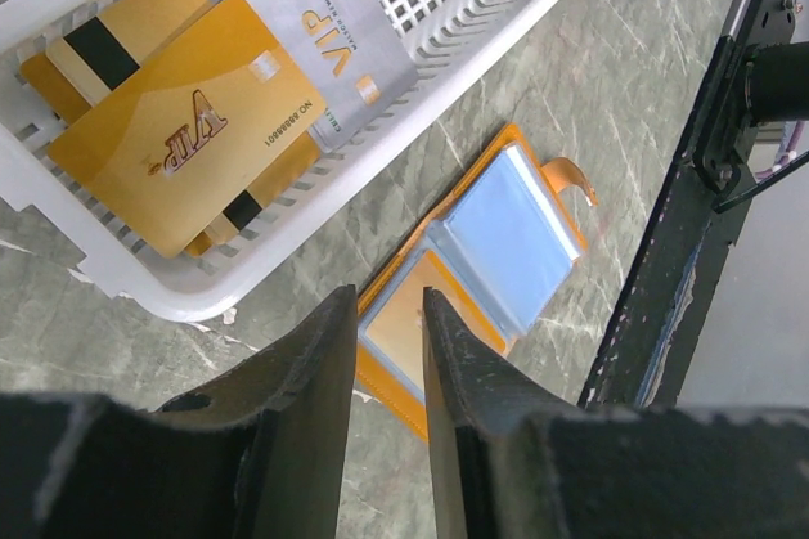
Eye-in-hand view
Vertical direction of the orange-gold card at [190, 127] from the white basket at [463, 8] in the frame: down
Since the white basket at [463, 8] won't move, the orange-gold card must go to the right in the image to meet it.
